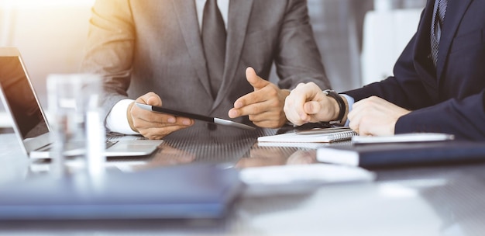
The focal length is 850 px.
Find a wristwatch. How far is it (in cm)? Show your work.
Position in the image: (339, 102)
Opposite edges: (331, 89), (341, 121)
Span in the image = √((341 − 331)² + (121 − 89)²) = 34 px
Actual span ≈ 6.8 cm
Depth = focal length × actual span / span in the image = 850 × 6.8 / 34 = 170.0 cm
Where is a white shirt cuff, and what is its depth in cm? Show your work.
Position in the image: (119, 118)
Opposite edges: (119, 132), (121, 100)
Span in the image = √((121 − 119)² + (132 − 100)²) = 32 px
Actual span ≈ 6.7 cm
Depth = focal length × actual span / span in the image = 850 × 6.7 / 32 = 178.0 cm
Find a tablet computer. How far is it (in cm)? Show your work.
Position in the image: (195, 116)
Opposite edges: (135, 102), (254, 129)
Span in the image = √((254 − 135)² + (129 − 102)²) = 122 px
Actual span ≈ 22.2 cm
Depth = focal length × actual span / span in the image = 850 × 22.2 / 122 = 154.7 cm
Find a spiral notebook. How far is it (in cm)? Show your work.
Position in the image: (311, 137)
Opposite edges: (258, 140), (357, 134)
Span in the image = √((357 − 258)² + (140 − 134)²) = 99 px
Actual span ≈ 17.4 cm
Depth = focal length × actual span / span in the image = 850 × 17.4 / 99 = 149.4 cm
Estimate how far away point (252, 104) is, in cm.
176.4
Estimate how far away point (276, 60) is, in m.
2.321
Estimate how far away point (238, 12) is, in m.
2.199
